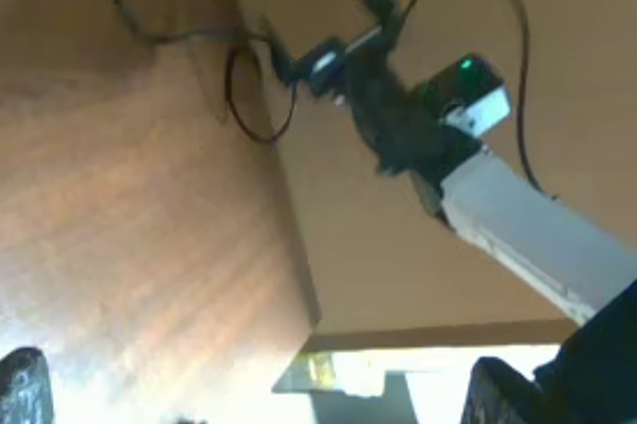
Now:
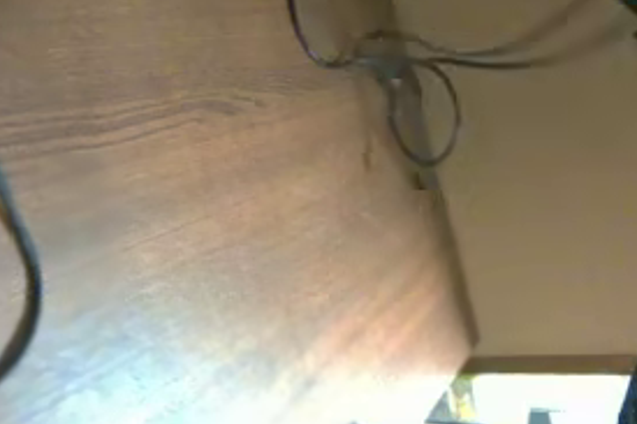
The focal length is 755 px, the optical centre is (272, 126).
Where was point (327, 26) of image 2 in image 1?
[157, 0]
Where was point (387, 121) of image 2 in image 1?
[223, 99]
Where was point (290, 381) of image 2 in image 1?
[106, 381]
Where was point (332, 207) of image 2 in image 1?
[157, 192]
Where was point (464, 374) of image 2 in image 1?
[307, 353]
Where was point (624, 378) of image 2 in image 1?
[456, 349]
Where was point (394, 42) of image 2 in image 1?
[232, 19]
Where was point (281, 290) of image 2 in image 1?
[95, 285]
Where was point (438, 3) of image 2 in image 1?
out of view
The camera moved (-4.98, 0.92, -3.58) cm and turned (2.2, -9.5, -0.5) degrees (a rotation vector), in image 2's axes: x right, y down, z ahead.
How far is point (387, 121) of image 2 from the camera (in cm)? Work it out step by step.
In image 1: (223, 99)
Lens distortion: small
With the camera's turn undone = (223, 99) rotated by (-2.2, 9.5, 0.5) degrees = (349, 128)
Parallax in x = 349 − 387 = -38 px
Pixels from centre = 349 − 272 = 77 px
Depth = (focal length × move right − pixels from centre × move ahead) / parallax = (755 × (-4.98) − 77 × (-3.58)) / (-38) = (-3759.9 − (-275.66)) / (-38) = -3484.24 / (-38) = 91.7 cm
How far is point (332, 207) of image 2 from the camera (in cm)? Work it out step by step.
In image 1: (157, 192)
Lens distortion: small
With the camera's turn undone = (157, 192) rotated by (-2.2, 9.5, 0.5) degrees = (282, 220)
Parallax in x = 282 − 332 = -50 px
Pixels from centre = 282 − 272 = 10 px
Depth = (focal length × move right − pixels from centre × move ahead) / parallax = (755 × (-4.98) − 10 × (-3.58)) / (-50) = (-3759.9 − (-35.8)) / (-50) = -3724.1 / (-50) = 74.5 cm
